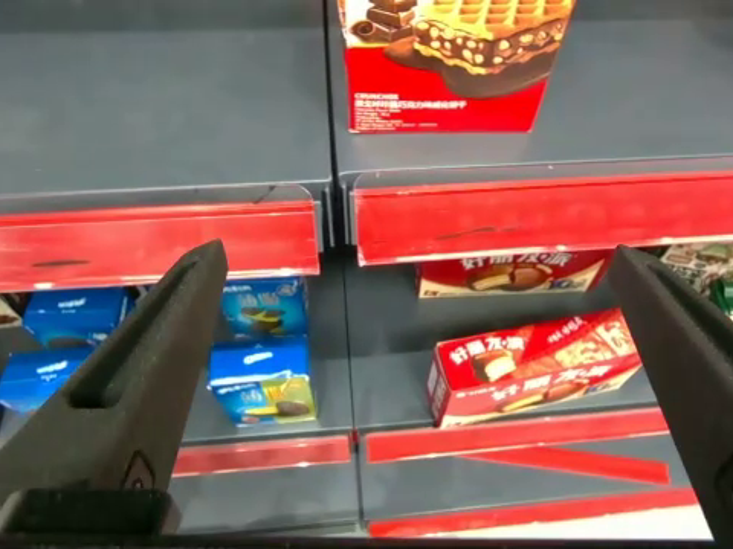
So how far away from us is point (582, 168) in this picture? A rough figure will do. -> 18 cm
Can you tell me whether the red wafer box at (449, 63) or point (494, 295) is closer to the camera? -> the red wafer box at (449, 63)
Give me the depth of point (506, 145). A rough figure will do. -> 19 cm
